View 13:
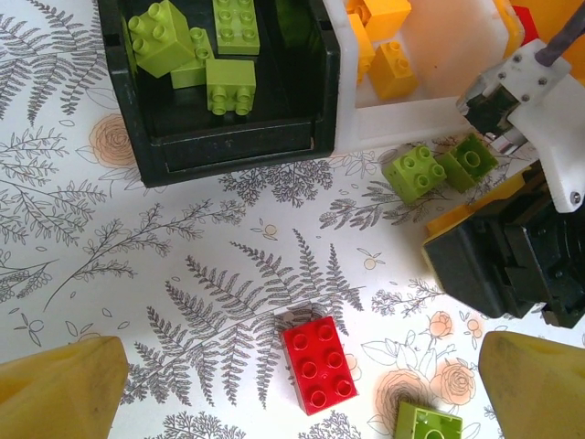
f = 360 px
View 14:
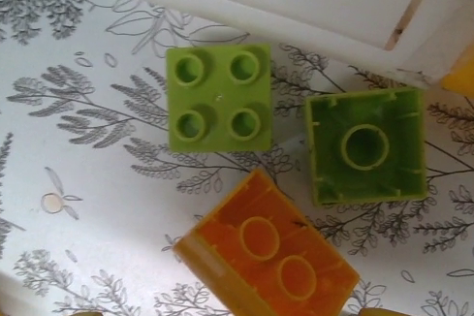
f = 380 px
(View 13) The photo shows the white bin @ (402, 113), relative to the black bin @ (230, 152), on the right.
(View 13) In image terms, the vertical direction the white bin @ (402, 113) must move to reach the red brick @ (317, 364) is down.
